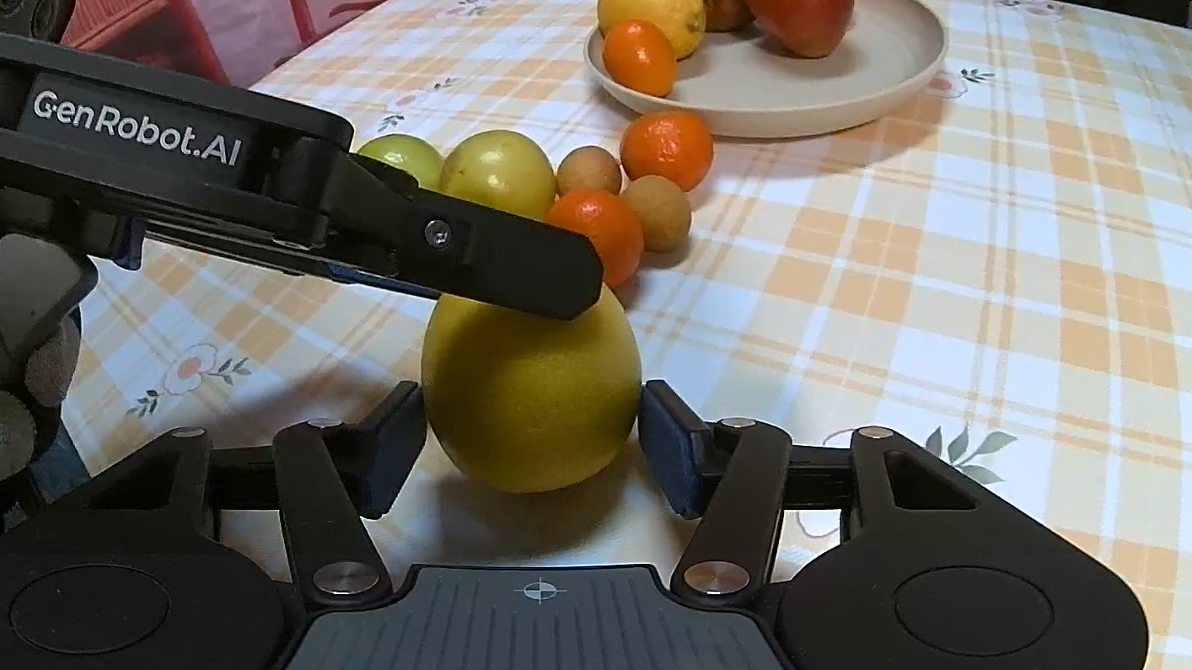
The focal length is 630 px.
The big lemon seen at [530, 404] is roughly 4.6 cm across.
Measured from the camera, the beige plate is 29.4 cm away.
